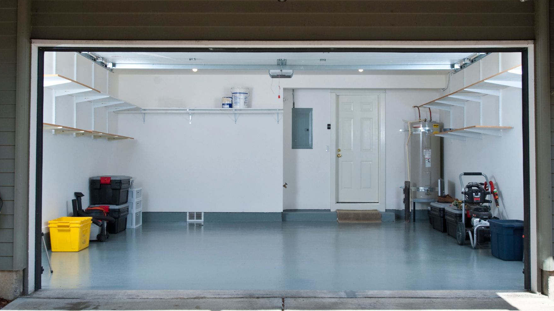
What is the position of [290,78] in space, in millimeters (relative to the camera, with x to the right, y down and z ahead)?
(241, -1393, 8018)

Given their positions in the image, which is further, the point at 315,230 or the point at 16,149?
the point at 315,230

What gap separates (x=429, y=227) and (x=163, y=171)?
4.69 metres

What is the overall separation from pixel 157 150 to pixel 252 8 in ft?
16.4

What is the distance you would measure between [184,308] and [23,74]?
85.5 inches

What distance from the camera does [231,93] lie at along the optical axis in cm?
789

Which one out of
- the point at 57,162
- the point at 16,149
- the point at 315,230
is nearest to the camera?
the point at 16,149

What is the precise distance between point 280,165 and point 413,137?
249 centimetres

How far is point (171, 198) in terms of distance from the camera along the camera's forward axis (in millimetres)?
7942

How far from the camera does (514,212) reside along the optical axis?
5.58 m

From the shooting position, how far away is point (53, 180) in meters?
5.72

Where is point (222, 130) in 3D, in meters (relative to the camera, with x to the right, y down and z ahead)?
(-0.99, -0.45, 8.00)

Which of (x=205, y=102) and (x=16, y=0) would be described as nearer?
(x=16, y=0)

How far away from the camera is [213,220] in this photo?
794cm

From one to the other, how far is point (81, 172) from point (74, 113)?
95 centimetres

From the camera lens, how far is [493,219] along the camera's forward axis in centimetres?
521

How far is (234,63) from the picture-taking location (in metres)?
6.66

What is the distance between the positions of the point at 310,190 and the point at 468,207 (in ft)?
10.1

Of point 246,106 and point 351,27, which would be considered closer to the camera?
point 351,27

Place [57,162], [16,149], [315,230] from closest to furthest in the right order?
1. [16,149]
2. [57,162]
3. [315,230]

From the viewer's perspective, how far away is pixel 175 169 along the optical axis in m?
7.98

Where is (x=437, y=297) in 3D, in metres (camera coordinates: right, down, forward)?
(1.25, 1.10, 3.44)

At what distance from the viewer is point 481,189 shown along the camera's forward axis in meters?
5.58
